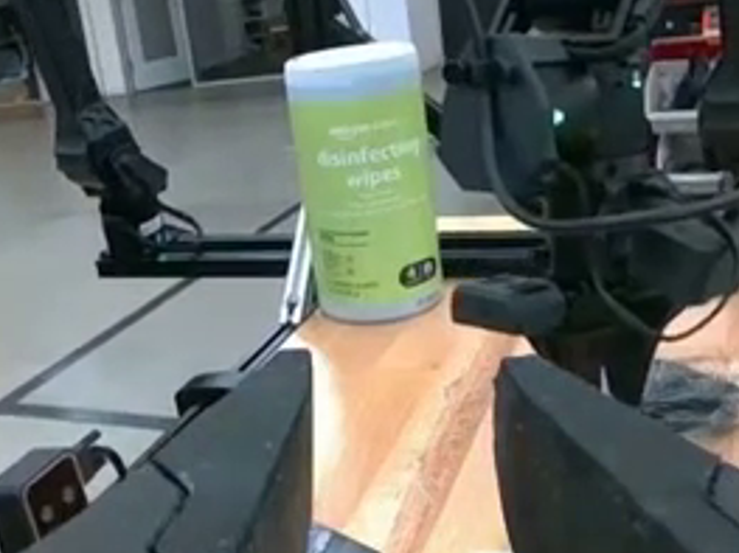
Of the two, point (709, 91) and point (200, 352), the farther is point (200, 352).
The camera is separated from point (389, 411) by 58.9 cm.
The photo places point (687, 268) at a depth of 45.4 cm.
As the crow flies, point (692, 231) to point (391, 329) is 29.4 cm.
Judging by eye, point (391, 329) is 70.9 cm from the camera.
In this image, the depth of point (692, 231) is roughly 46.1 cm.
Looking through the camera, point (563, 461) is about 8.2 cm away.
